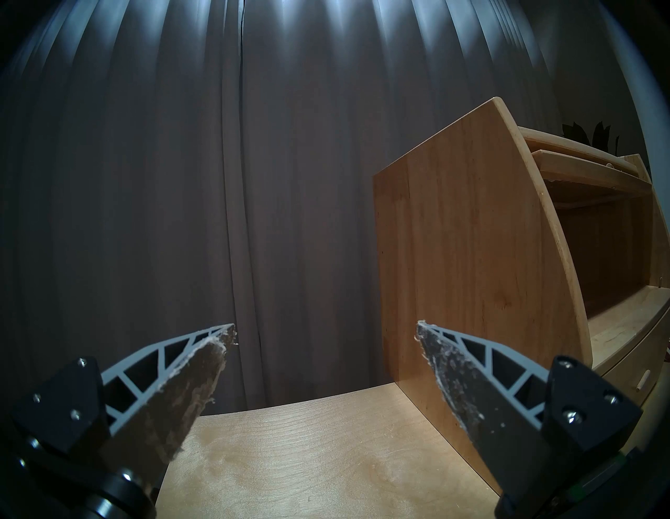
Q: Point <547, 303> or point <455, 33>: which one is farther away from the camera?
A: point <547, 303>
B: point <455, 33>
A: B
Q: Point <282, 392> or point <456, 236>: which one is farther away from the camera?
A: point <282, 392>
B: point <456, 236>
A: A
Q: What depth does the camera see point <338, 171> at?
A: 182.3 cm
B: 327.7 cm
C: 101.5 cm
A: C
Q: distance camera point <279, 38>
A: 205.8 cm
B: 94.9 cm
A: B
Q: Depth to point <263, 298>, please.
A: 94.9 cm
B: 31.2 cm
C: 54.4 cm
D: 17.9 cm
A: A
